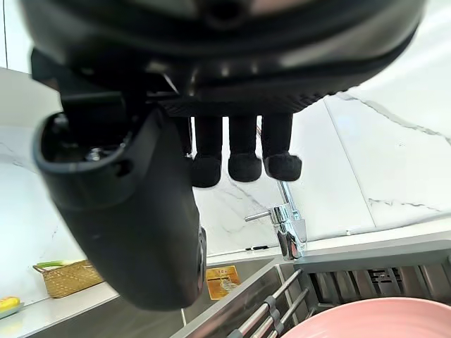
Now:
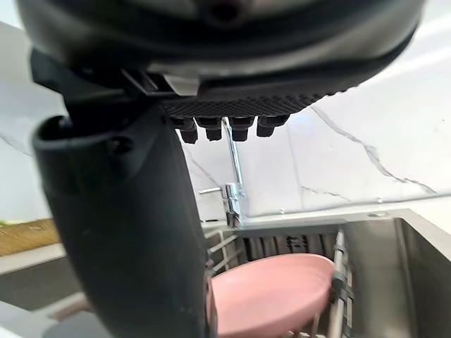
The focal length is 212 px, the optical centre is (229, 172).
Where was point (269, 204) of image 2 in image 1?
[329, 224]
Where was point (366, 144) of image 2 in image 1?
[447, 136]
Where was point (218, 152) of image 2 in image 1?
hidden
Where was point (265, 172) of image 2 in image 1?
[317, 187]
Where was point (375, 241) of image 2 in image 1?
out of view
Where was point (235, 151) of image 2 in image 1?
hidden
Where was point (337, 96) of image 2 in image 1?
[396, 84]
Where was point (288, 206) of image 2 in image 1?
[356, 225]
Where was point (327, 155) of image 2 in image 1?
[396, 156]
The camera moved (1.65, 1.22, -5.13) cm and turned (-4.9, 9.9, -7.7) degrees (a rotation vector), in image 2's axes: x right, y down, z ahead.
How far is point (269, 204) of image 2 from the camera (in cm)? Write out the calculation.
Same point in image 1: (329, 224)
Lens distortion: small
Without the rotation = (329, 224) rotated by (4.9, -9.9, 7.7) degrees = (280, 212)
Disparity in x = 280 - 269 = 11 px
Pixels from centre = 280 - 229 = 51 px
Depth = (focal length * move right - pixels from centre * move ahead) / disparity = (212 * 1.65 - 51 * (-5.13)) / 11 = (349.8 - (-261.63)) / 11 = 611.43 / 11 = 55.6 cm
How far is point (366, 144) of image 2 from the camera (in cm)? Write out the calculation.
Same point in image 1: (447, 136)
Lens distortion: too large to triangulate
Depth by eye: about 45.1 cm
